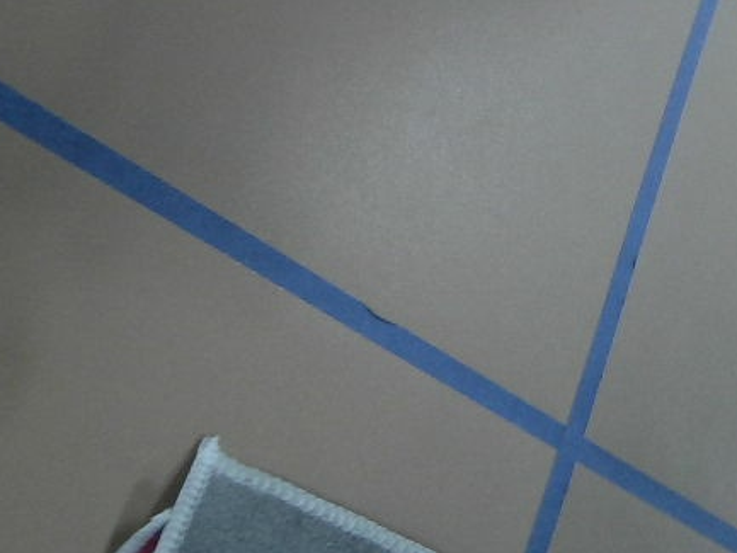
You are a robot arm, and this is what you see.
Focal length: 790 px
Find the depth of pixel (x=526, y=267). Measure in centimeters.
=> Around 30.7 centimeters
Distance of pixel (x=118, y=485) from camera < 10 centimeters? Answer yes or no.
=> No
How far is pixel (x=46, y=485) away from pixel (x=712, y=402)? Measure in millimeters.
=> Around 270 millimeters
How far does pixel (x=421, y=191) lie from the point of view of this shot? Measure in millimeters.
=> Around 287 millimeters
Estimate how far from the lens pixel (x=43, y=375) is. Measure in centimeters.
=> Around 22.4 centimeters
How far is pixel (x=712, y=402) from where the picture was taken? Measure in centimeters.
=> Around 34.7 centimeters
